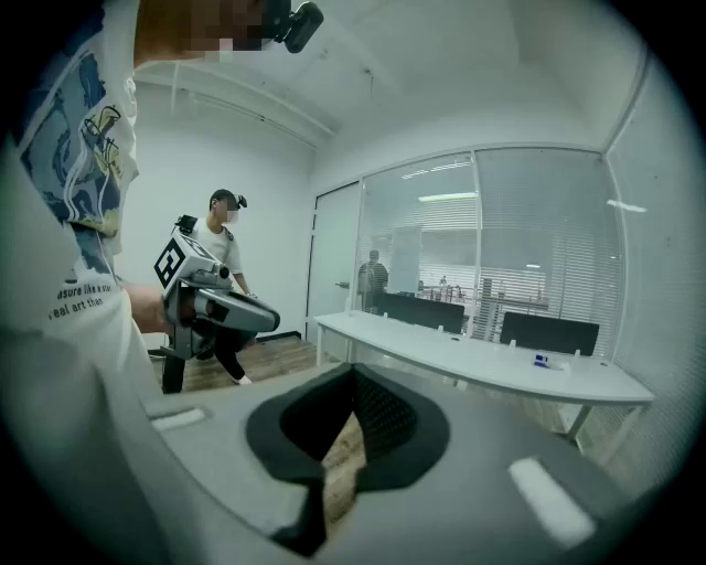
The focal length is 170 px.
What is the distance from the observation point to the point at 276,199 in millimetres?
2301

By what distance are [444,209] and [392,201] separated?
0.56 m

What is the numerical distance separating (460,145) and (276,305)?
120.90 inches

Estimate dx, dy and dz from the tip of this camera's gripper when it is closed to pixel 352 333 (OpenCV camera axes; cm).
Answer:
(-0.3, 31.8, 101.0)

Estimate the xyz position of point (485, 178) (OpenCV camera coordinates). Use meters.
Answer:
(1.098, -0.848, 1.040)

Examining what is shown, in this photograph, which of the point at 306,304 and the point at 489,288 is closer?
the point at 489,288

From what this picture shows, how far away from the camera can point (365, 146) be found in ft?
6.32

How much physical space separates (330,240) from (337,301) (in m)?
0.86

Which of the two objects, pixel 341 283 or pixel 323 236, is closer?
pixel 341 283

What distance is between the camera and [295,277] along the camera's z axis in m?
2.65

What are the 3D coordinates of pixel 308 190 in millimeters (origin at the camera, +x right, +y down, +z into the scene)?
(-808, -1590, 2691)

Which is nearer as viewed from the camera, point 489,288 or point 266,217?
point 489,288

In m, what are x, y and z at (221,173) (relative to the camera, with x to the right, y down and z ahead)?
(-1.786, -1.431, 1.657)

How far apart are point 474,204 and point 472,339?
1.07 meters

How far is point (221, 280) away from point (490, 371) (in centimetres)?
108.4

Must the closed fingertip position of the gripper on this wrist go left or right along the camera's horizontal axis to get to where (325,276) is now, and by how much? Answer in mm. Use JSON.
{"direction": "left", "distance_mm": 382}

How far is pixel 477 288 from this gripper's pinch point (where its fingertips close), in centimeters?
137.4

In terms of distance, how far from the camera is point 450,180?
4.076 feet

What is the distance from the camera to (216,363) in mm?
1486

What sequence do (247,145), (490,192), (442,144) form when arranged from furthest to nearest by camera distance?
(247,145)
(442,144)
(490,192)

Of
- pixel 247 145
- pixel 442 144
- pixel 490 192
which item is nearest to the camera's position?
pixel 490 192

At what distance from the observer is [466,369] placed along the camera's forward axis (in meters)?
0.68

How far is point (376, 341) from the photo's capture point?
1.01m

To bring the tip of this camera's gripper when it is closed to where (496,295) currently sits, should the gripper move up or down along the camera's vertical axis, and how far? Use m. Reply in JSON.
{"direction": "down", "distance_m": 0.059}

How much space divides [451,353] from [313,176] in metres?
3.19

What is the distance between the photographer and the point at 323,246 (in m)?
2.37

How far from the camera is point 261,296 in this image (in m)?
2.27
